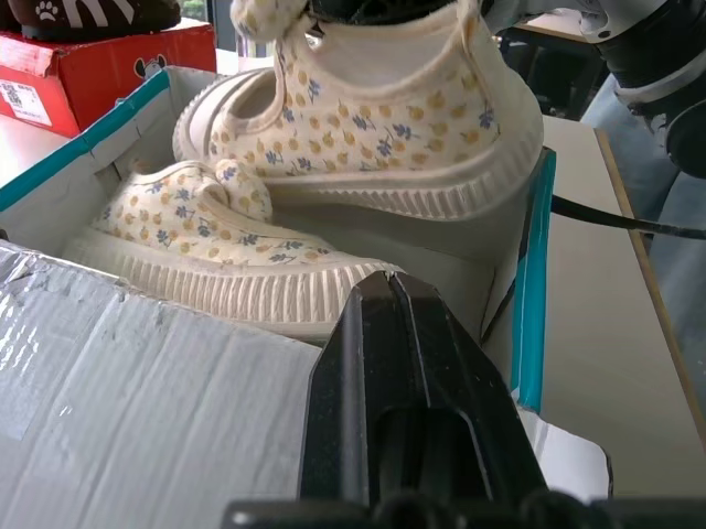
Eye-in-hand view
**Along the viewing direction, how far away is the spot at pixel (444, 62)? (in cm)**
12.9 cm

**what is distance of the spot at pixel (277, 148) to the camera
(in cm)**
18.0 cm

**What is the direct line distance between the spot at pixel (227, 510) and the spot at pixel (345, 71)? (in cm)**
13.3 cm

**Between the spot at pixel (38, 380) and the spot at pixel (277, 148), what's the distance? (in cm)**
11.8 cm

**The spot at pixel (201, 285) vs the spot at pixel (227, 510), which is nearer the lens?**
the spot at pixel (227, 510)

